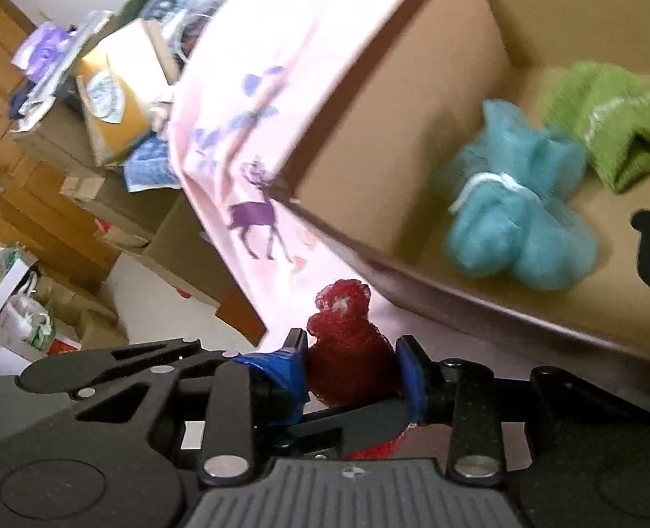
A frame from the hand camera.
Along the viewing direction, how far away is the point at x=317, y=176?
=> 0.173 meters
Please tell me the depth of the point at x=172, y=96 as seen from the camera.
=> 0.561 meters
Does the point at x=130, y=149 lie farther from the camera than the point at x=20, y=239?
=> no
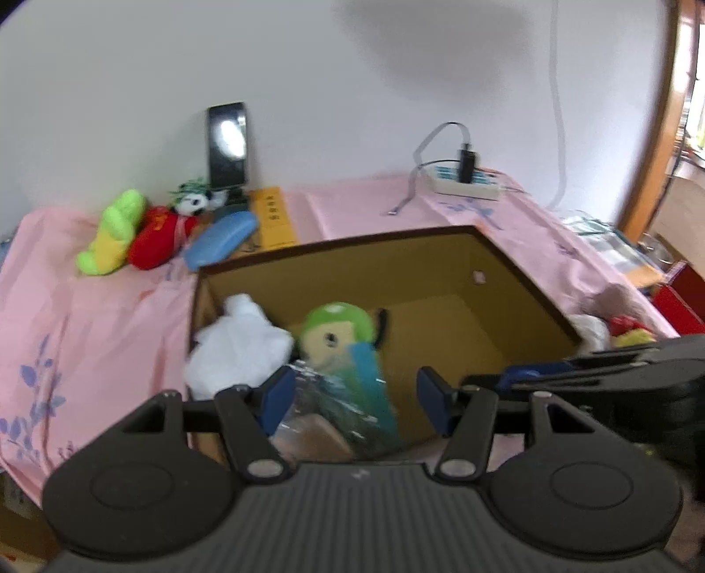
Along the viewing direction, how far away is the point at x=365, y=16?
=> 0.459 meters
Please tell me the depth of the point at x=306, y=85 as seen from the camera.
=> 0.529 meters
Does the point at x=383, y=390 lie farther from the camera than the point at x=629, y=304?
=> no
